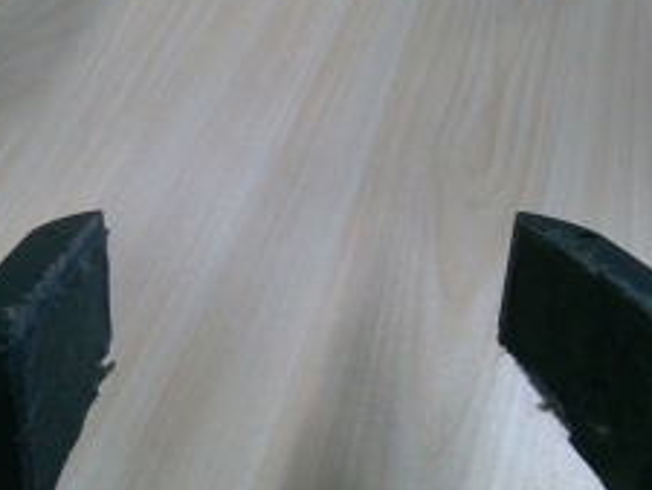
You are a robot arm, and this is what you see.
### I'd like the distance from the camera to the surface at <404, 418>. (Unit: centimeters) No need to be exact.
17 cm.

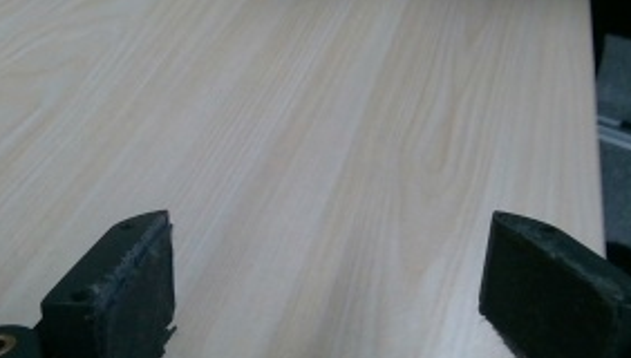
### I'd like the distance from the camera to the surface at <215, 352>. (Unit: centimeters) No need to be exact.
14 cm.

